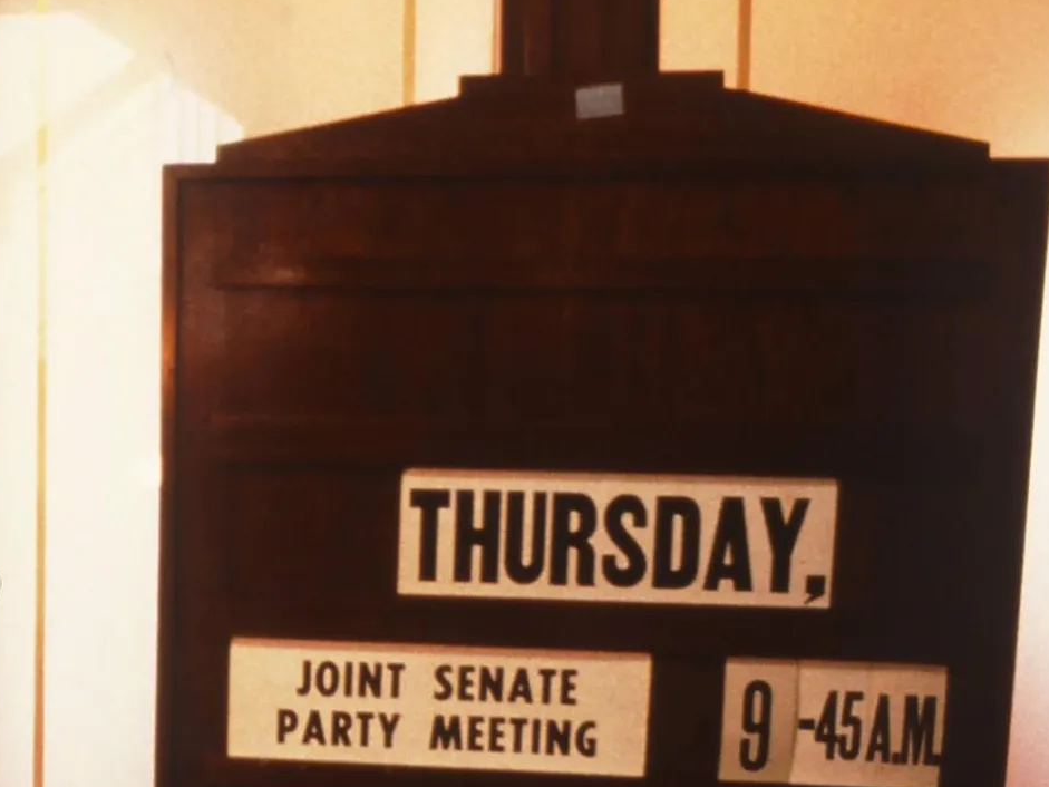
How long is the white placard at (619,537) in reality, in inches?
11.2 in.
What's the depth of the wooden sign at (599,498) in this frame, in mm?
1036 mm.
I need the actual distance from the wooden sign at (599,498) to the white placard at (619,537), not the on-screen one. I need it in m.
0.029 m.
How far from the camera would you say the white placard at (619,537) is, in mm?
1037 mm.
